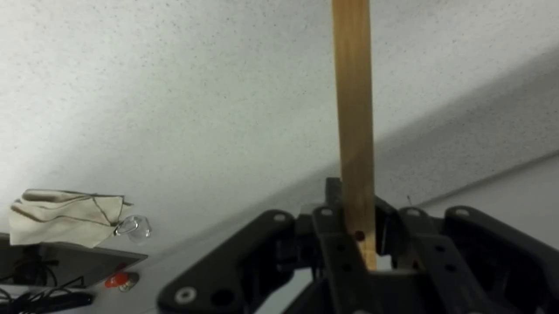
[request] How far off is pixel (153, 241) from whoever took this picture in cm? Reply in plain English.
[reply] Pixel (153, 241) sits 71.2 cm from the camera.
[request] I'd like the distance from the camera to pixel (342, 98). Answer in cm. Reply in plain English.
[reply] The estimated depth of pixel (342, 98) from the camera is 11.4 cm.
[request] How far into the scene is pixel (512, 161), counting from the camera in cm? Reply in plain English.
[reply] Seen from the camera, pixel (512, 161) lies at a depth of 41.3 cm.
